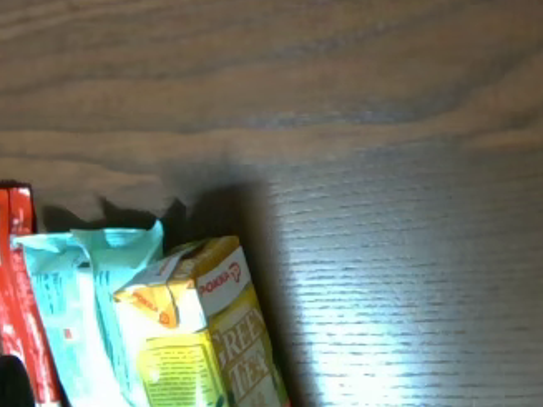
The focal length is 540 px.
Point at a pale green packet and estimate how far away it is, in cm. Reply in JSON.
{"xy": [83, 263], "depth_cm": 25.3}
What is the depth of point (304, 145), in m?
0.236
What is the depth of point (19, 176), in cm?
28.0
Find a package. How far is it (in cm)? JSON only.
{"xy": [198, 339], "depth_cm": 21.0}
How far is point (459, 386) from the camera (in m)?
0.244
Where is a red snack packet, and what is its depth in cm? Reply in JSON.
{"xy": [2, 206], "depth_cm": 28.1}
